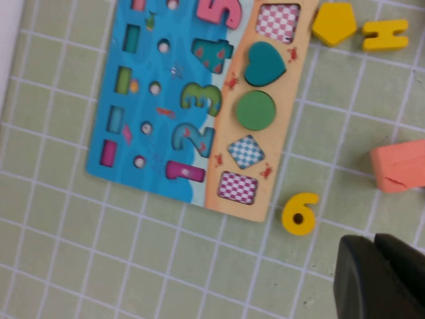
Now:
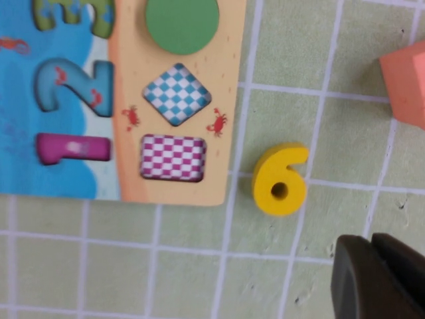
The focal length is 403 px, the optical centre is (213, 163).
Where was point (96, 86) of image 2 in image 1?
[204, 140]
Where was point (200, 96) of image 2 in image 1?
[259, 155]
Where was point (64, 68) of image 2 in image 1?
[189, 129]
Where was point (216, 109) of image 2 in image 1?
[266, 163]
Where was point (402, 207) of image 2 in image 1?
hidden
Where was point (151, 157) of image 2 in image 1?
[225, 185]
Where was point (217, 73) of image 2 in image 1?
[271, 143]
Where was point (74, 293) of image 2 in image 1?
[163, 261]
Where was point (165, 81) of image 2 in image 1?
[240, 143]
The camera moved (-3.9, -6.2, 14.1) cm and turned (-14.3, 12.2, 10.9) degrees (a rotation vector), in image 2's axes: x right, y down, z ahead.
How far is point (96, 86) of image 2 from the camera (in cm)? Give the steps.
Same point in image 1: (204, 140)
Lens distortion: small
With the camera's turn undone = (204, 140) rotated by (14.3, -12.2, -10.9) degrees = (99, 44)
Disparity in y = 44 − 86 = -42 px
Pixels from centre = 44 − 163 = -119 px
Depth = (focal length × move down − pixels from centre × move ahead) / disparity = (403 × (-6.2) − (-119) × 14.1) / (-42) = (-2498.6 − (-1677.9)) / (-42) = -820.7 / (-42) = 19.5 cm
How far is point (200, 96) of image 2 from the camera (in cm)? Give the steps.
Same point in image 1: (259, 155)
Lens distortion: small
With the camera's turn undone = (259, 155) rotated by (14.3, -12.2, -10.9) degrees = (161, 51)
Disparity in y = 51 − 96 = -45 px
Pixels from centre = 51 − 163 = -112 px
Depth = (focal length × move down − pixels from centre × move ahead) / disparity = (403 × (-6.2) − (-112) × 14.1) / (-45) = (-2498.6 − (-1579.2)) / (-45) = -919.4 / (-45) = 20.4 cm
